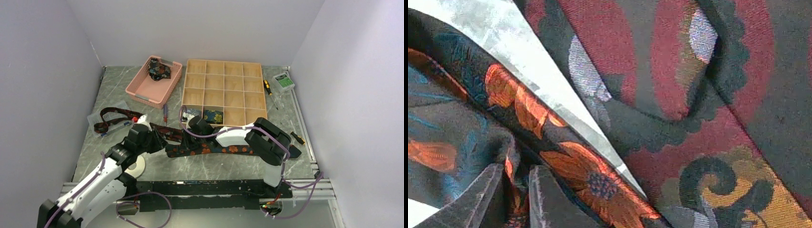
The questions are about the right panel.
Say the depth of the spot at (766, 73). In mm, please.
115
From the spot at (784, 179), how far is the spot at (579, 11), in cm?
6.9
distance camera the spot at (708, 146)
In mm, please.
122
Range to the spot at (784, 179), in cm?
11.7
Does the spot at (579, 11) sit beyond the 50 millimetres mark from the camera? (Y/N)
Y
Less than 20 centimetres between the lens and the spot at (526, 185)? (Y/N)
Y
